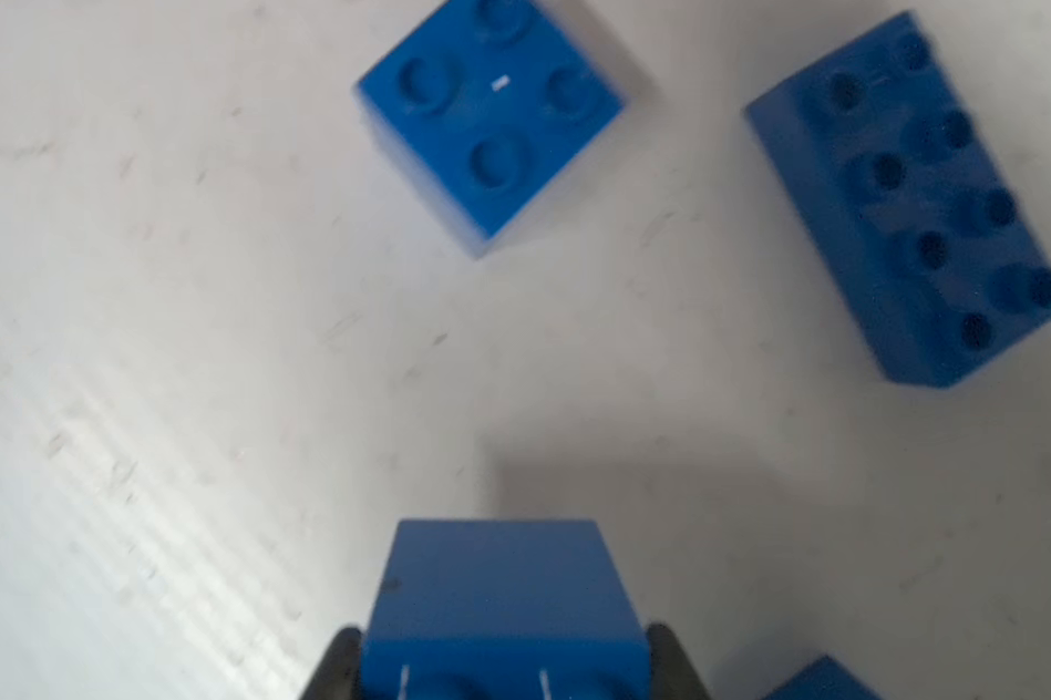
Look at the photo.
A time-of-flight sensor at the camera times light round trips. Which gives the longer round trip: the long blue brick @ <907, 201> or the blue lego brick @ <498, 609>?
the long blue brick
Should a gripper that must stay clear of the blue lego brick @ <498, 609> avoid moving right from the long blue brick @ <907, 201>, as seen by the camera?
no
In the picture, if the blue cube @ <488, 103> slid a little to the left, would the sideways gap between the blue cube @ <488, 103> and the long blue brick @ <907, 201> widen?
yes
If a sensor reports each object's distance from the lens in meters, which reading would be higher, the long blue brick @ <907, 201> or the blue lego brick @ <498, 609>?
the long blue brick
